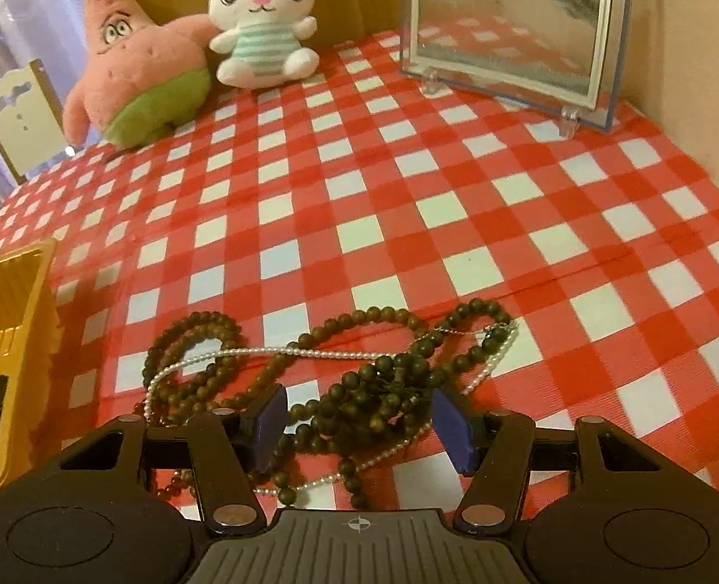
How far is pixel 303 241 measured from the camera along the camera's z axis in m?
0.281

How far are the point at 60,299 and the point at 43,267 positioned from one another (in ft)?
0.242

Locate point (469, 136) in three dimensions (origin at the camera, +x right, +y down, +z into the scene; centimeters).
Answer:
(8.7, -12.3, 31.2)

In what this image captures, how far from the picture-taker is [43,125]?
1130mm

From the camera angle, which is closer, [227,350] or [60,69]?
[227,350]

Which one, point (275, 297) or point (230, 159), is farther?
point (230, 159)

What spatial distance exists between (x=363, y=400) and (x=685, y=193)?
0.259 meters

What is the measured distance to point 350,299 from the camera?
242 millimetres

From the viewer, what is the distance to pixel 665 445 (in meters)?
0.145

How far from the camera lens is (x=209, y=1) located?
0.397 meters

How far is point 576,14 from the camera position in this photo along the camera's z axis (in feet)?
0.769

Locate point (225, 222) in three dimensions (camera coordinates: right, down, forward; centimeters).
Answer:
(-10.5, -5.4, 31.9)

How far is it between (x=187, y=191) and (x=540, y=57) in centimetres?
33.2

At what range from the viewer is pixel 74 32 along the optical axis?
3.279ft

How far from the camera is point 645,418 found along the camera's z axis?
0.512 feet

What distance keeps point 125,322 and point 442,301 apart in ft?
0.733

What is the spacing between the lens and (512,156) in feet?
0.941

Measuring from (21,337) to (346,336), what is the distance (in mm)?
221

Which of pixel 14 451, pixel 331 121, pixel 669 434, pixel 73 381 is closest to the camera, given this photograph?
pixel 669 434

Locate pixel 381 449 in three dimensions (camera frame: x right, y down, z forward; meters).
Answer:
(0.010, 0.070, 0.181)

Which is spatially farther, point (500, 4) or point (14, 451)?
point (500, 4)

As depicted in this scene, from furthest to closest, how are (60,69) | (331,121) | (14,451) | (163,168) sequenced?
(60,69)
(163,168)
(331,121)
(14,451)

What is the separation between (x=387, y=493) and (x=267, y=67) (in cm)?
44.5
